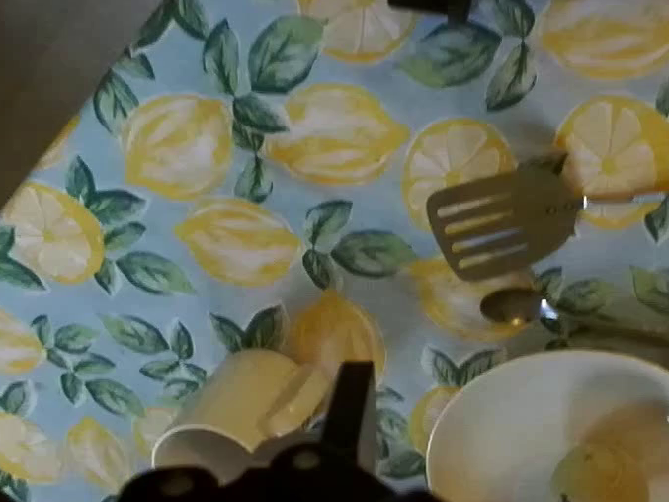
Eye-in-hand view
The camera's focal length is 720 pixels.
Query: How far into the scene is the plate at pixel column 490, row 429, counting from the camera, in m?
Result: Approx. 0.506m
Query: For this image, determine the depth of the spoon at pixel column 513, row 306. In m, please.
Result: Approx. 0.452m
Query: what is distance of the slotted spatula at pixel column 507, row 220 to the camera
In m, please.
Result: Approx. 0.442m
Query: Depth check: is point column 72, row 57 in front of point column 404, row 116 from the camera's point of view?
Result: No
Query: Find the depth of point column 610, row 79. In m, please.
Result: Approx. 0.401m
Query: Give the depth of point column 37, row 389 relative to the camera. In m, please.
Result: Approx. 0.625m
Query: Determine whether point column 634, row 405 is positioned farther from the camera than point column 558, row 36.
Result: Yes
Query: distance from camera to point column 334, row 81, in m?
Result: Approx. 0.450m
